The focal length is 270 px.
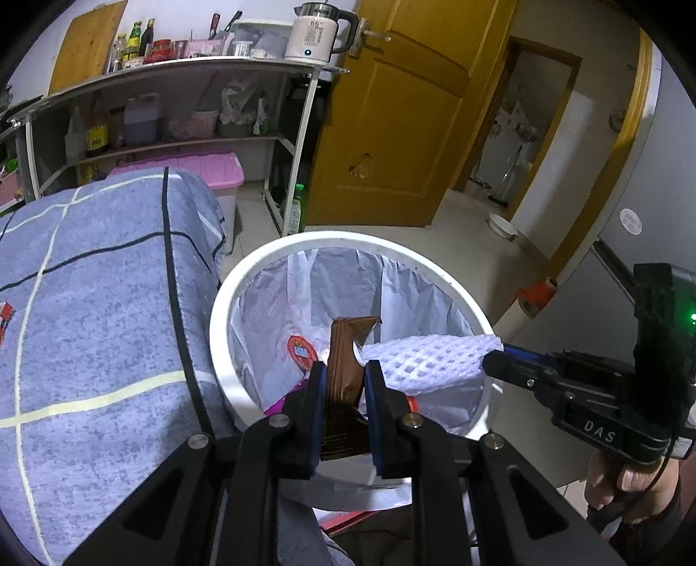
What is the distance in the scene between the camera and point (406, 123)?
3.240 feet

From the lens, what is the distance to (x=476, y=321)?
0.782 ft

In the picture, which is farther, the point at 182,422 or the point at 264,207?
the point at 264,207

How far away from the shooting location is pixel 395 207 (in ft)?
4.387

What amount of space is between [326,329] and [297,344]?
7.5cm

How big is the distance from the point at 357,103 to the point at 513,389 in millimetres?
1275

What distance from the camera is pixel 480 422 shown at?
0.512 feet

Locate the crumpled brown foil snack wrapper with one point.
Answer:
(345,353)

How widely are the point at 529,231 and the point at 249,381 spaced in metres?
2.589

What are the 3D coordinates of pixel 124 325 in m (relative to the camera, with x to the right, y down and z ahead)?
(-0.152, 0.018, 0.138)

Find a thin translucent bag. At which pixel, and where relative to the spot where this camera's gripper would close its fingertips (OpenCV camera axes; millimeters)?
(413, 301), offset (80, -32, 171)

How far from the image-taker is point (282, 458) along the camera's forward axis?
0.066m

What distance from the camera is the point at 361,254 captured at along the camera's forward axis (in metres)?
0.294

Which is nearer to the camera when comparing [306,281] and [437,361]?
[437,361]

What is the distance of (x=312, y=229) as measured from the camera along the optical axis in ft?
3.934

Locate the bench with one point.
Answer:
(95,314)

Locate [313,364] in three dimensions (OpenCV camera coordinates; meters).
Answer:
(-0.013, 0.029, 0.115)

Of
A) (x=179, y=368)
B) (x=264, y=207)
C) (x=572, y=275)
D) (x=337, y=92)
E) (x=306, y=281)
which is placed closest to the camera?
(x=179, y=368)

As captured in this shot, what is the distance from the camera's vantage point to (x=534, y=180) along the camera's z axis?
5.681 ft

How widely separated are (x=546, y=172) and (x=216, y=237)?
249.0 centimetres
